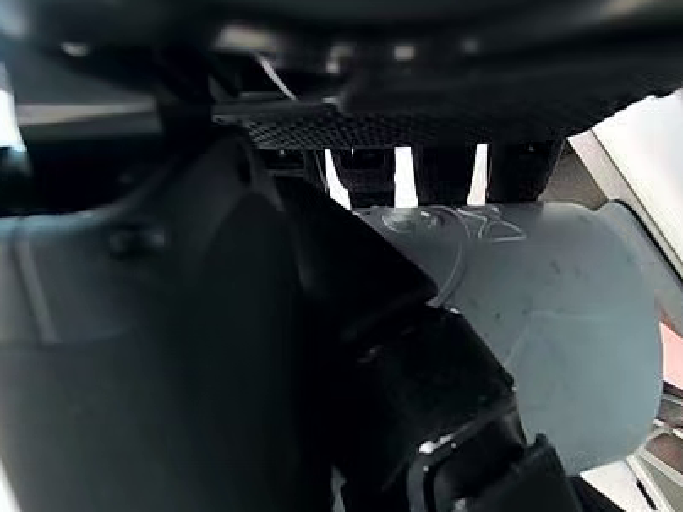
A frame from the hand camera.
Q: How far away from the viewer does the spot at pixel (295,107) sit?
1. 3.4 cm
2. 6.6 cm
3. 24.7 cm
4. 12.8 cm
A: 2
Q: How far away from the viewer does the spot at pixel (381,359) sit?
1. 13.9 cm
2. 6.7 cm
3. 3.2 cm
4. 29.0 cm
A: 2
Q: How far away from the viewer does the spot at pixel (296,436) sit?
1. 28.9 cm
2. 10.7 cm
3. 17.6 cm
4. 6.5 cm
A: 4
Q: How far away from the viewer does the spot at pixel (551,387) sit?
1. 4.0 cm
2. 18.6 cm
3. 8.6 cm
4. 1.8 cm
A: 3
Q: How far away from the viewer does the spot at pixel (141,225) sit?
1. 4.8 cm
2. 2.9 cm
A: 1
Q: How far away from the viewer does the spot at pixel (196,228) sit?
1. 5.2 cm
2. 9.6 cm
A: 1
